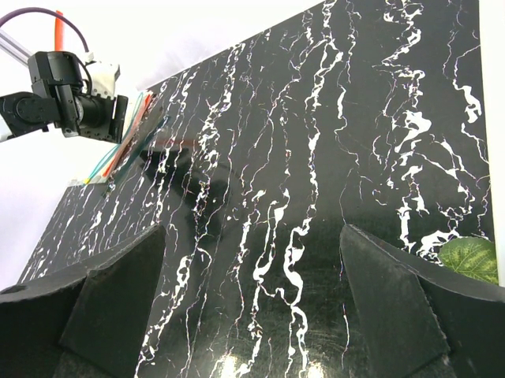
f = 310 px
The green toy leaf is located 19.8 cm from the end effector's fingertips.
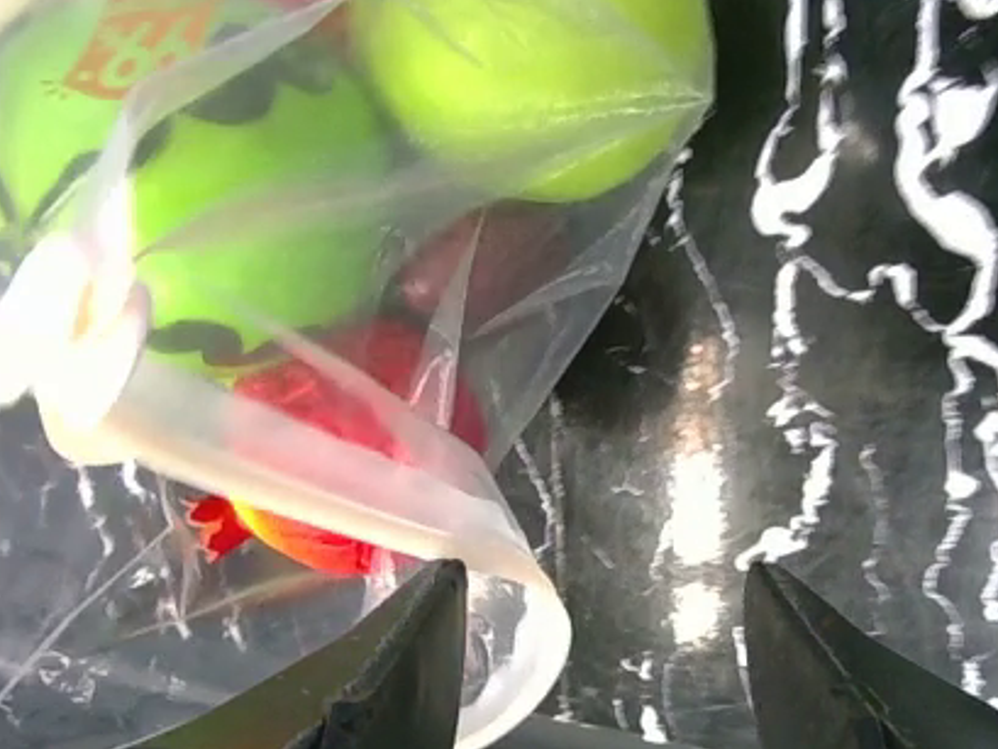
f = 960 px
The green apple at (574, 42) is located 11.9 cm from the end effector's fingertips.
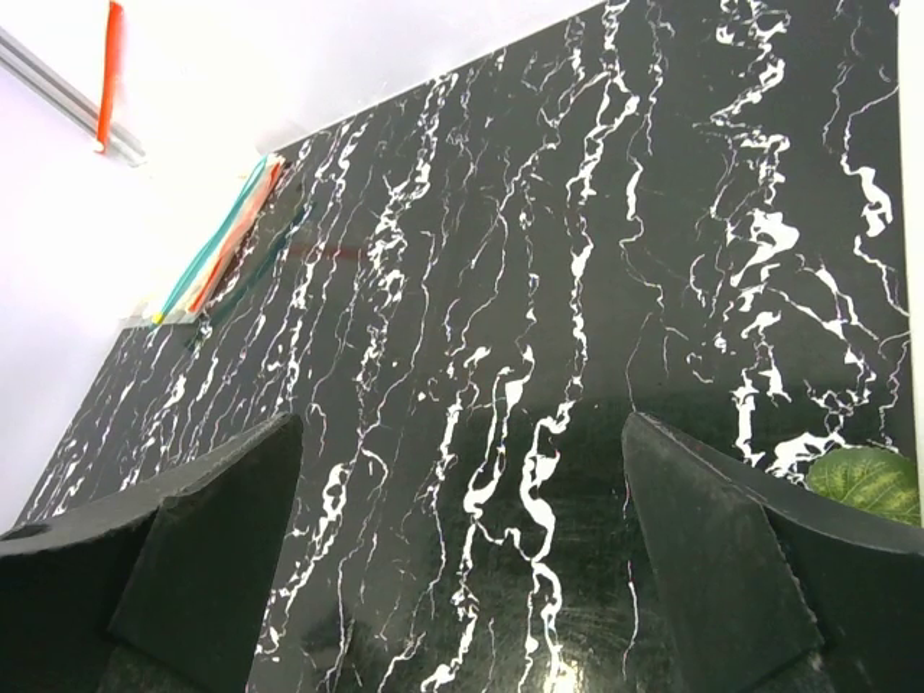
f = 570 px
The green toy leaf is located 20.2 cm from the end effector's fingertips.
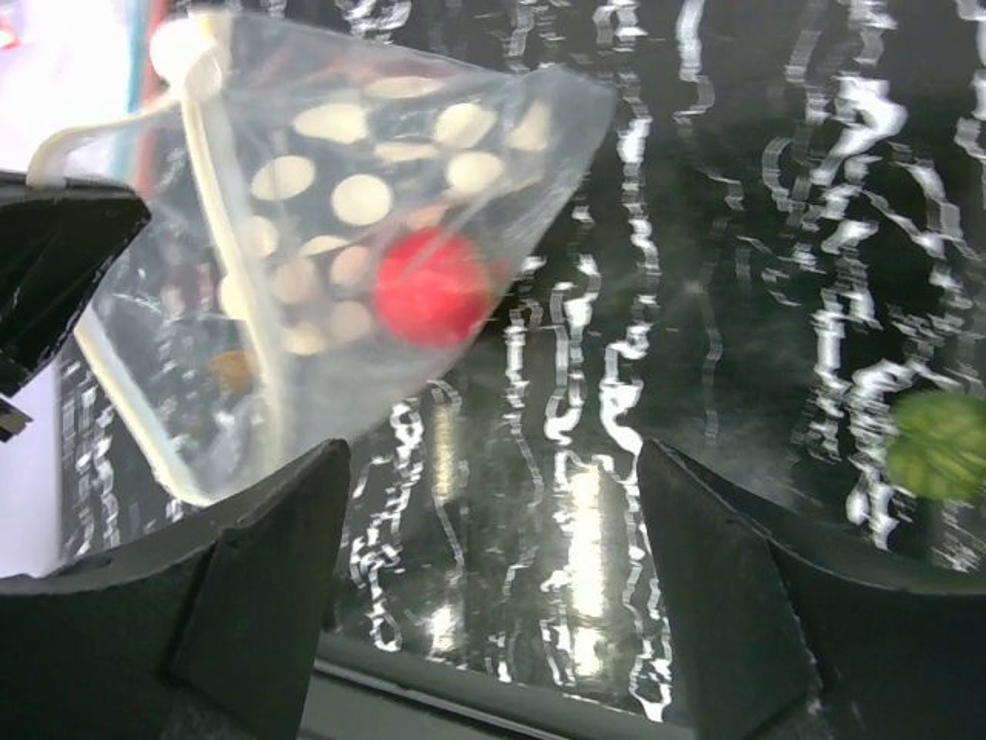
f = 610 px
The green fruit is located 25.5 cm from the end effector's fingertips.
